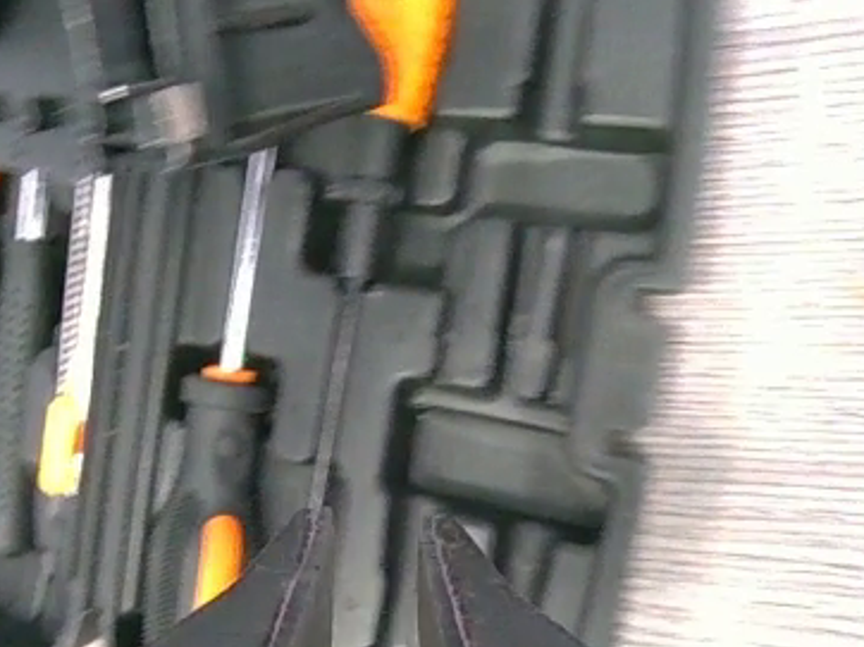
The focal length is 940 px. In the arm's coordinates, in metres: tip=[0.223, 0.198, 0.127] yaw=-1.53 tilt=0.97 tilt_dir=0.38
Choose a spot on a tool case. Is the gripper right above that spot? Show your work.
Tool case: pixel (545, 194)
Where the gripper would land: (542, 498)
Error right in the image ≈ 0.002 m
Error up in the image ≈ 0.075 m
Image right, in the arm's axes = (cos(yaw), sin(yaw)) = (cos(-1.53), sin(-1.53)) = (0.041, -0.999)
Image up, in the arm's axes = (-sin(yaw), cos(yaw)) = (0.999, 0.041)
Move = error right · image right + error up · image up = 0.002 · (0.041, -0.999) + 0.075 · (0.999, 0.041) = (0.075, 0.001) m
New position = tip + move = (0.223, 0.198) + (0.075, 0.001) = (0.298, 0.199) m
Distance to move = √(0.075² + 0.001²) = 0.075 m
Lined up (within 0.02 m)? 0.075 ≥ 0.02, so no
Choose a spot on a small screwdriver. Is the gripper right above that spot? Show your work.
Small screwdriver: pixel (204, 528)
Where the gripper would land: (542, 498)
Error right in the image ≈ -0.098 m
Error up in the image ≈ -0.011 m
Image right, in the arm's axes = (cos(yaw), sin(yaw)) = (cos(-1.53), sin(-1.53)) = (0.041, -0.999)
Image up, in the arm's axes = (-sin(yaw), cos(yaw)) = (0.999, 0.041)
Move = error right · image right + error up · image up = -0.098 · (0.041, -0.999) + (-0.011) · (0.999, 0.041) = (-0.015, 0.097) m
New position = tip + move = (0.223, 0.198) + (-0.015, 0.097) = (0.208, 0.295) m
Distance to move = √((-0.015)² + 0.097²) = 0.098 m
Lined up (within 0.02 m)? 0.098 ≥ 0.02, so no
